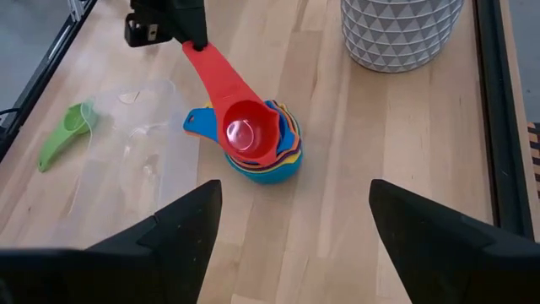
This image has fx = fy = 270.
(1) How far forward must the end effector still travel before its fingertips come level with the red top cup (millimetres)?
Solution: Around 187 millimeters to go.
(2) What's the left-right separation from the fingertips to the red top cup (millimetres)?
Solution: 33 millimeters to the left to line up with the red top cup.
